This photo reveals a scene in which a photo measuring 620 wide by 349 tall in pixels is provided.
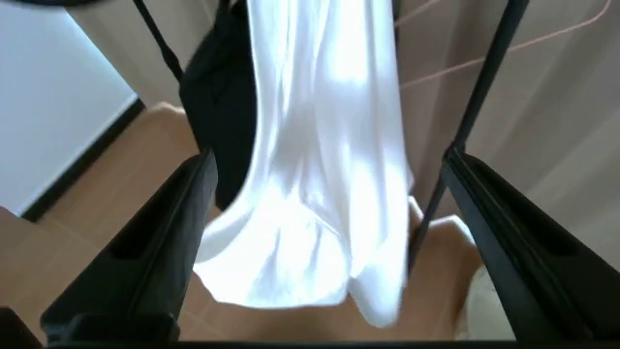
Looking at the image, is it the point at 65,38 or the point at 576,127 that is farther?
the point at 65,38

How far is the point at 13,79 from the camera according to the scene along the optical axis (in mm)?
1274

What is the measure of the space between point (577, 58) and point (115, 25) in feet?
5.274

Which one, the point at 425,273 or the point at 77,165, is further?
the point at 77,165

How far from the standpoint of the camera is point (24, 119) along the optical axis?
136.5 cm

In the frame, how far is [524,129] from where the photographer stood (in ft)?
2.553

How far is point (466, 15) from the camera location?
24.70 inches

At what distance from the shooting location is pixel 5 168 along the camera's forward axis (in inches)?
53.63

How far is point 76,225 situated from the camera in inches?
57.94

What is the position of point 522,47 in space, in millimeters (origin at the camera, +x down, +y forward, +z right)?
(-245, 599, 410)

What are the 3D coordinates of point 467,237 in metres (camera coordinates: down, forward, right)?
(0.262, 1.295, 0.652)

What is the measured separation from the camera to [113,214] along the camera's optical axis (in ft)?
4.860

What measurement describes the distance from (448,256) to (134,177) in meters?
1.532

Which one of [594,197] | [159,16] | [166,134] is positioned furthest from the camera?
[166,134]

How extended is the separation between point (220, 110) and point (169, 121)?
4.948 ft

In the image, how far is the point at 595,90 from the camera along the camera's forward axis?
0.602 metres

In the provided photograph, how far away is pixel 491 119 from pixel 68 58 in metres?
1.750

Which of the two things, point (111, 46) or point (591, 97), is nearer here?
point (591, 97)

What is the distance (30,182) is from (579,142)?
2083mm

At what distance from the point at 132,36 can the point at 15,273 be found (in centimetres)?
117.9

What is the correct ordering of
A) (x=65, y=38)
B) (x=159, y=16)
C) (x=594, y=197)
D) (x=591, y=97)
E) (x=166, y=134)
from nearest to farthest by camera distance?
(x=591, y=97)
(x=594, y=197)
(x=159, y=16)
(x=65, y=38)
(x=166, y=134)

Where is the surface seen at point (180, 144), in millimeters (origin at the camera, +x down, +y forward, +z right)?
(-164, 1710, -710)

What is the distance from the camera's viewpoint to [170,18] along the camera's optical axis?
3.614 ft
